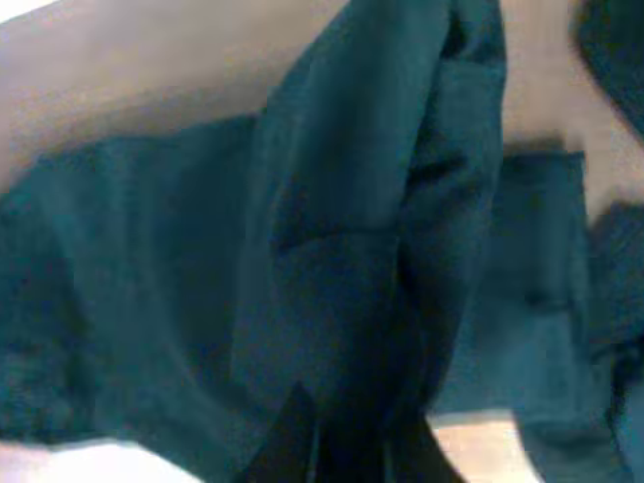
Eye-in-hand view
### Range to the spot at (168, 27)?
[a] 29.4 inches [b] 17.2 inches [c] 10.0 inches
b

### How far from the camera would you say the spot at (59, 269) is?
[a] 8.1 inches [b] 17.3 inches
b

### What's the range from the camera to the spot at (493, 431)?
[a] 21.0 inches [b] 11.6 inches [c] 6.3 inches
b

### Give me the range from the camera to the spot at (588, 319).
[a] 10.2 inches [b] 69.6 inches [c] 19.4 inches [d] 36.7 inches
a

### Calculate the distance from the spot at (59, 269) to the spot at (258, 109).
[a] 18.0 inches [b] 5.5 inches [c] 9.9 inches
c

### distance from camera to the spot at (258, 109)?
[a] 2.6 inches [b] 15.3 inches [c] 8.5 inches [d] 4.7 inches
b

